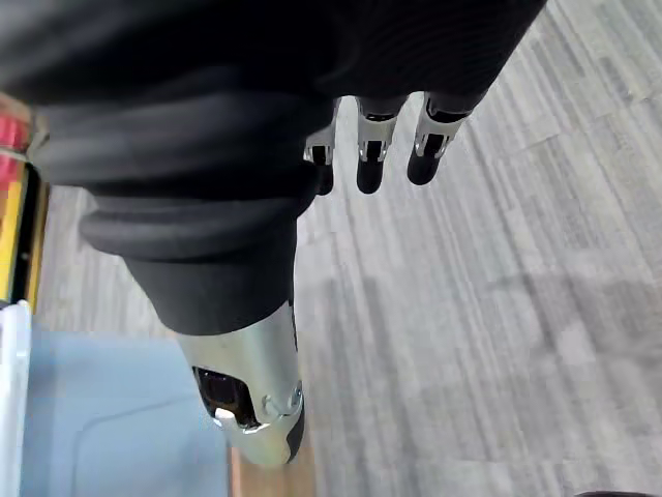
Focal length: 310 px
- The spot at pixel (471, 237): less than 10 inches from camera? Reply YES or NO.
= NO
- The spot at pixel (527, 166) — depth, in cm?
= 51.9
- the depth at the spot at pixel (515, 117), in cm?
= 54.0
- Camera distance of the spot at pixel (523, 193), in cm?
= 51.6
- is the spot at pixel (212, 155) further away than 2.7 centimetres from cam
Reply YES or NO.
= YES
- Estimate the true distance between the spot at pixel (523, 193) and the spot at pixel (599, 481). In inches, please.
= 16.7
